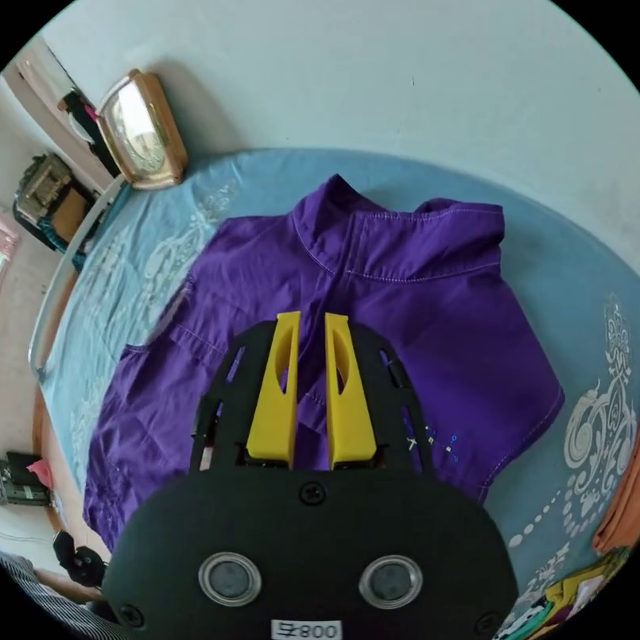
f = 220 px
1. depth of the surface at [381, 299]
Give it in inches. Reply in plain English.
The z-distance from the camera to the surface at [381, 299] is 9 inches.
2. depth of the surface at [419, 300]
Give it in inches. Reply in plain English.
The z-distance from the camera to the surface at [419, 300] is 9 inches.
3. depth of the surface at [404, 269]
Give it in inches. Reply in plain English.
The z-distance from the camera to the surface at [404, 269] is 9 inches.
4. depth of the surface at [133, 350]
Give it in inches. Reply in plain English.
The z-distance from the camera to the surface at [133, 350] is 12 inches.
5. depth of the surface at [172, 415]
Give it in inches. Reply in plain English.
The z-distance from the camera to the surface at [172, 415] is 10 inches.
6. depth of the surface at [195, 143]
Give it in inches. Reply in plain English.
The z-distance from the camera to the surface at [195, 143] is 18 inches.
